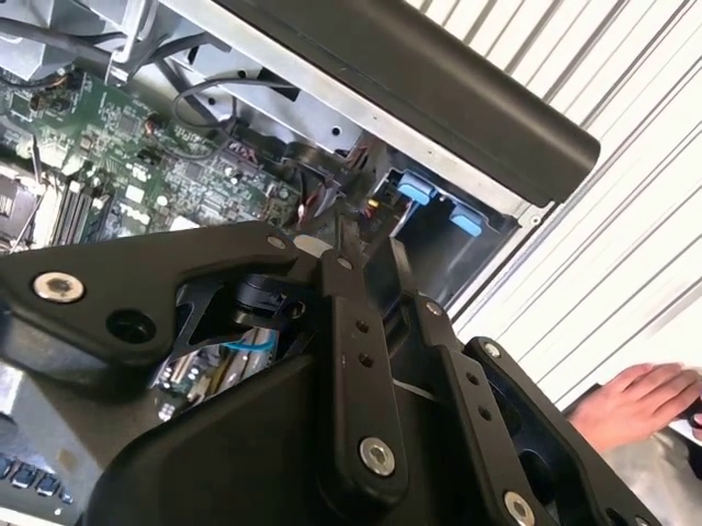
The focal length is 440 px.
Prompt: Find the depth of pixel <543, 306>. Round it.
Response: Around 42 centimetres.

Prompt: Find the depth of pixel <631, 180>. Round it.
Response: Around 36 centimetres.

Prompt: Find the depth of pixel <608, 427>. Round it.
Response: Around 62 centimetres.

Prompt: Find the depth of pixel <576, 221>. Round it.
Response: Around 38 centimetres.

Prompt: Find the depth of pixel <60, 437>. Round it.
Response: Around 6 centimetres.

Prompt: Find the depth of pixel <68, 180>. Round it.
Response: Around 36 centimetres.

